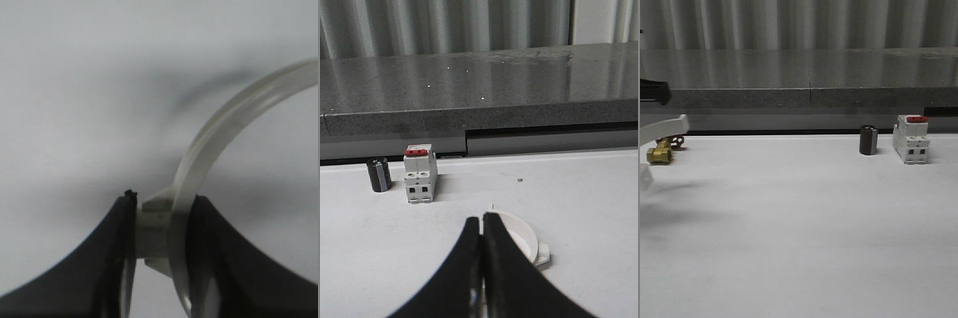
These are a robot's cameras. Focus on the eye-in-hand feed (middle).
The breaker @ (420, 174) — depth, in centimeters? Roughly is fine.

roughly 45 cm

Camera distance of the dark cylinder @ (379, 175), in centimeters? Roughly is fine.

roughly 48 cm

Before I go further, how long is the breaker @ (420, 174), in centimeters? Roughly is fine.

roughly 8 cm

